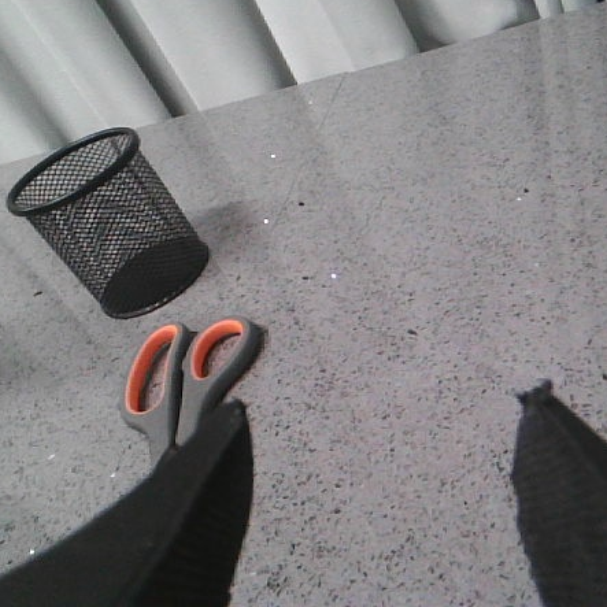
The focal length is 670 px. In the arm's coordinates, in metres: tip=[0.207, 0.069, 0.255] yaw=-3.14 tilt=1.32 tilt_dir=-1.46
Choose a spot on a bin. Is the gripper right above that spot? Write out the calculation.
Bin: at (107, 221)
Going straight down, the gripper lands: below the image
Offset right in the image ≈ -0.209 m
Offset up in the image ≈ 0.280 m
Image right, in the arm's axes = (cos(yaw), sin(yaw)) = (cos(-3.14), sin(-3.14)) = (-1.000, -0.002)
Image up, in the arm's axes = (-sin(yaw), cos(yaw)) = (0.002, -1.000)
Move = offset right × image right + offset up × image up = -0.209 × (-1.000, -0.002) + 0.280 × (0.002, -1.000) = (0.210, -0.280) m
Goal = tip + move = (0.207, 0.069) + (0.210, -0.280) = (0.417, -0.211) m
Length of the move = √(0.210² + (-0.280)²) = 0.350 m
Lined up (within 0.02 m)? 0.350 ≥ 0.02, so no
